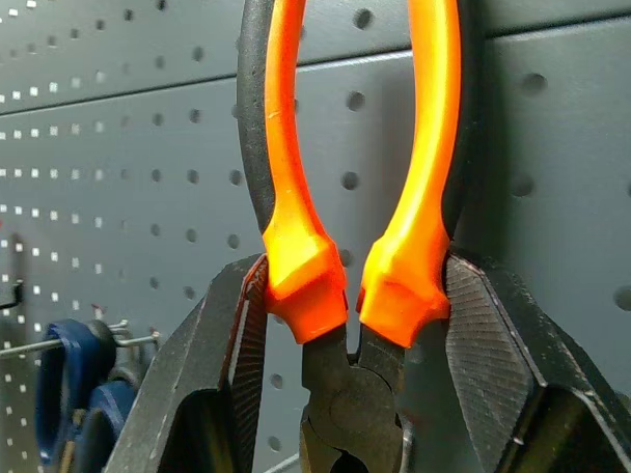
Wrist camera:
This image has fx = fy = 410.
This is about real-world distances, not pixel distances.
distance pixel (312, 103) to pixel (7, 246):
26.4 cm.
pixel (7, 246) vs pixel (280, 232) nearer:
Pixel (280, 232).
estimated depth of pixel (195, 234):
17.9 cm.
